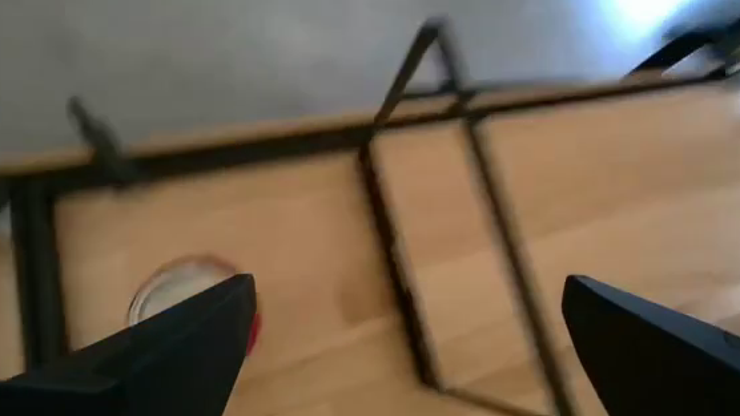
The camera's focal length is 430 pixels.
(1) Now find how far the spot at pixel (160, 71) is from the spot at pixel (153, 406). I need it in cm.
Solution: 127.5 cm
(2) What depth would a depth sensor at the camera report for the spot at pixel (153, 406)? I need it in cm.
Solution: 6.5 cm
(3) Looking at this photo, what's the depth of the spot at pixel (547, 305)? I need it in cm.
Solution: 33.3 cm
